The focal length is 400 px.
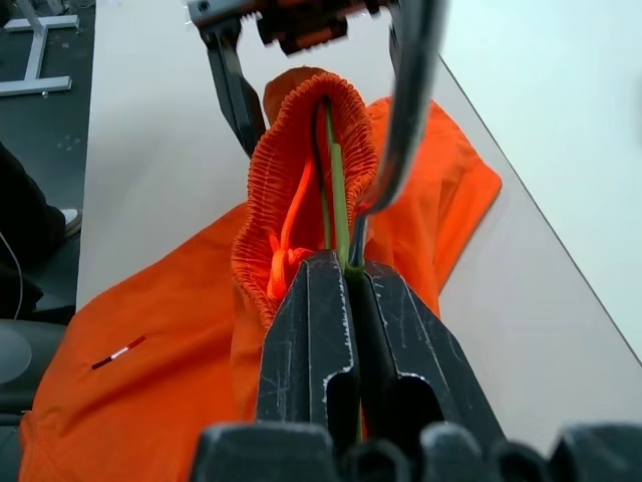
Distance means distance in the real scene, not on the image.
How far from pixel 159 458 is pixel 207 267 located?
0.414ft

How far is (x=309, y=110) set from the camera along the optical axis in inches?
5.04

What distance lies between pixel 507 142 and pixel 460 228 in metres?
0.138

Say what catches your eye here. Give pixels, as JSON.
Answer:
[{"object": "wire hanger", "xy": [335, 190]}]

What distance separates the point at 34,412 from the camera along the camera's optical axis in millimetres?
238

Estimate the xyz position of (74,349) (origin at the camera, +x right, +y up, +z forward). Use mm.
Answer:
(-162, -76, 263)

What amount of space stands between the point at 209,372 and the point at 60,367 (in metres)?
0.098

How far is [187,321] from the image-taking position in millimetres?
272

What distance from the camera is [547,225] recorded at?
0.345 m

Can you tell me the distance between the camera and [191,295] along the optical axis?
283 mm

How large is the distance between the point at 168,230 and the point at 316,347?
0.292 m

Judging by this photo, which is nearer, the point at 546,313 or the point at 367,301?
the point at 367,301

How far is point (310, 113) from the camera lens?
12.9cm

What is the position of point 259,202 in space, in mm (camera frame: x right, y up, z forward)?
(-19, 12, 133)

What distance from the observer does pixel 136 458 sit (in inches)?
8.98

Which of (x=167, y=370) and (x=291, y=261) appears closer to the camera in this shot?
(x=291, y=261)

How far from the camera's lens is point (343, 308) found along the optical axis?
68mm

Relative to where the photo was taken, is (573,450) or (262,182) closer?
(573,450)
